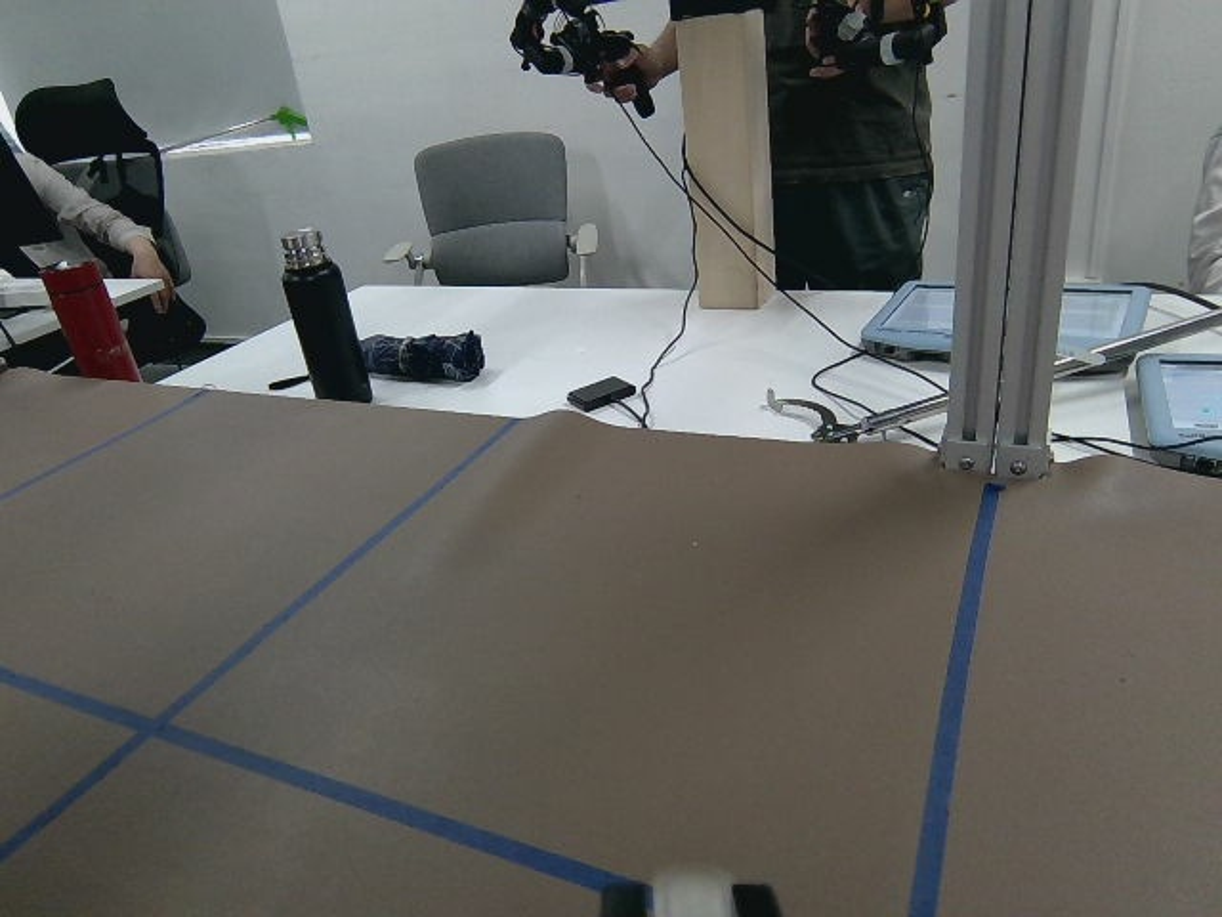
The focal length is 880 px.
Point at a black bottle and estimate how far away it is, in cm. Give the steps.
Pixel: (319, 310)
Edge pixels: (295, 326), (351, 311)
Span in pixels = √((351 - 295)² + (326 - 311)²) = 58 px
Actual span ≈ 6.9 cm
Depth = focal length · actual span / span in pixels = 880 · 6.9 / 58 = 104.7 cm
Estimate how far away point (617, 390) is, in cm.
106.5
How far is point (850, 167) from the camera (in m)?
1.49
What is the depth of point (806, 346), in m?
1.14
